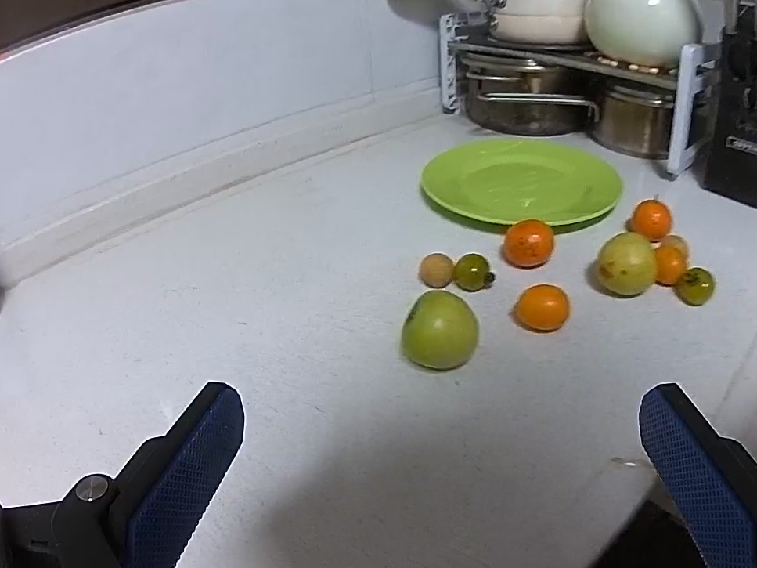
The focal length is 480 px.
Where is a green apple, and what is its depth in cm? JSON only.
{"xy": [439, 329], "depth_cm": 28.9}
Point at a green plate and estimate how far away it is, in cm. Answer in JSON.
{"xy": [520, 182], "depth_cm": 53.9}
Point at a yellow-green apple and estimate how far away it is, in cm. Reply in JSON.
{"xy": [628, 263], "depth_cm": 34.3}
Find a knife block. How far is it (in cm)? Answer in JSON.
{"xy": [747, 109], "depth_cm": 45.2}
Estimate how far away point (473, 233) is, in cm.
45.5
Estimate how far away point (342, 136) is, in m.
0.673
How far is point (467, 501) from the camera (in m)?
0.227
